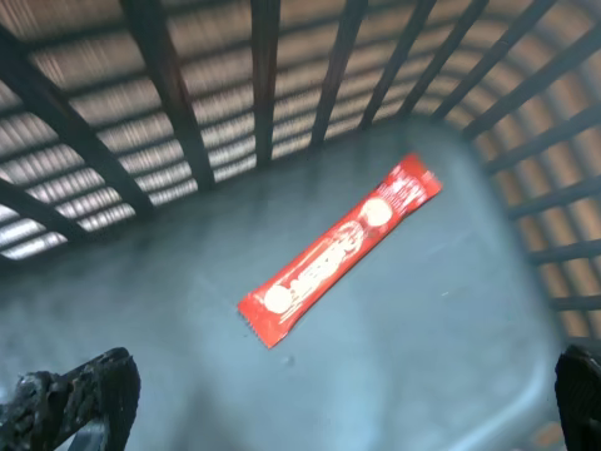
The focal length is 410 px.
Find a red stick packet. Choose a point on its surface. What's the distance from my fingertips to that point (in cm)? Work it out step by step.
Where the fingertips would meet: pixel (345, 370), depth ≈ 9.5 cm
Red stick packet: pixel (279, 301), depth ≈ 24.3 cm
Ahead = object depth − fingertip depth = 24.3 − 9.5 = 14.8 cm
Right of the fingertips ≈ -4.1 cm
Down from the fingertips ≈ 1.1 cm
Straight-line distance = √(ahead² + right² + down²) = √(14.8² + (-4.1)² + 1.1²) = 15.4 cm
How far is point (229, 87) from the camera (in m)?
0.160
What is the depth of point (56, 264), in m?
0.223
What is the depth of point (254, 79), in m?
0.163
